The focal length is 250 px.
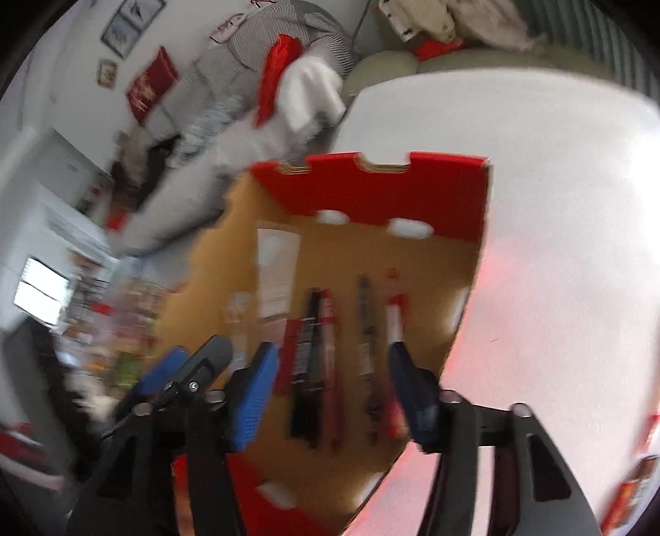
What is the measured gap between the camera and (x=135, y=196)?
1565 mm

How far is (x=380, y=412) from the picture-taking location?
170 mm

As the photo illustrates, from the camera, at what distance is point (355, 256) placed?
0.243 meters

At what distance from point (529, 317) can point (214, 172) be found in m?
1.264

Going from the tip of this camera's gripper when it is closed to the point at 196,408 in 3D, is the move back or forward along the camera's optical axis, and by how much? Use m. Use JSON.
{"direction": "back", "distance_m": 0.064}

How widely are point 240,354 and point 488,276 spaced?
0.833 feet

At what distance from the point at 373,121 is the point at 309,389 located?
1.271ft

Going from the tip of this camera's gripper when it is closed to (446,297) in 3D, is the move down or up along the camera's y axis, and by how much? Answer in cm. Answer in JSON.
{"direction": "up", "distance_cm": 2.4}

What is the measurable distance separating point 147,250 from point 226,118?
1442 mm

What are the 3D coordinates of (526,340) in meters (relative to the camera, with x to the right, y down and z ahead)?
(0.139, 0.042, 0.140)

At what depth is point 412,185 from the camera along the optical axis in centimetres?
17.0

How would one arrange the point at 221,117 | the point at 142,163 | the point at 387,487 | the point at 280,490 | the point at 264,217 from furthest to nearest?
1. the point at 142,163
2. the point at 221,117
3. the point at 264,217
4. the point at 280,490
5. the point at 387,487

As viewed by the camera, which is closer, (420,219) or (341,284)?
(420,219)

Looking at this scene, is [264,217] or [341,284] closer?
[341,284]

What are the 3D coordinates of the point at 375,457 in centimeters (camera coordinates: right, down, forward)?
(3.2, 13.1, 15.6)

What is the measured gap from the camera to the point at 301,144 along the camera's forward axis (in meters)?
0.825

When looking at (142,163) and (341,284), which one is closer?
(341,284)

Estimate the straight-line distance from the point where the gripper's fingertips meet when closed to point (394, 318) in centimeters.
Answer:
8.1

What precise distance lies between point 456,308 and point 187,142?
1.643 m

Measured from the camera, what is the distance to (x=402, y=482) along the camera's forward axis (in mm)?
137

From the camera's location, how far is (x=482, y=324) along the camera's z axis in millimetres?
163

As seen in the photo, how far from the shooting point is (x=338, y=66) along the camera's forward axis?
0.680 meters

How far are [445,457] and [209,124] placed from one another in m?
1.616

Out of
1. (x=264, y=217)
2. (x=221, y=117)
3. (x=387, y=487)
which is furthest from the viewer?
(x=221, y=117)

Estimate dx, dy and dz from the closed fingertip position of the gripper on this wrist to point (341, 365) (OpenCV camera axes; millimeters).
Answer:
(6, 32, 73)

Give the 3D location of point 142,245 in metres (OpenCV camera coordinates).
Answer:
(-1.634, -0.313, 1.728)

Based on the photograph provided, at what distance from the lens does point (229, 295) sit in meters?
0.288
